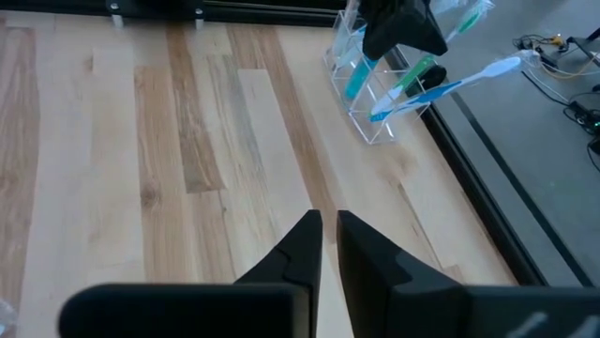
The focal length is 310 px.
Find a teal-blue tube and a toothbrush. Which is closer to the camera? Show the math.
Teal-blue tube: pixel (359, 75), depth ≈ 42.5 cm
Toothbrush: pixel (502, 66), depth ≈ 30.2 cm
Depths: 30.2 < 42.5
Closer: toothbrush
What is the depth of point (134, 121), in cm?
34.4
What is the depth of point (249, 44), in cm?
46.4
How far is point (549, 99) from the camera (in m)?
2.510
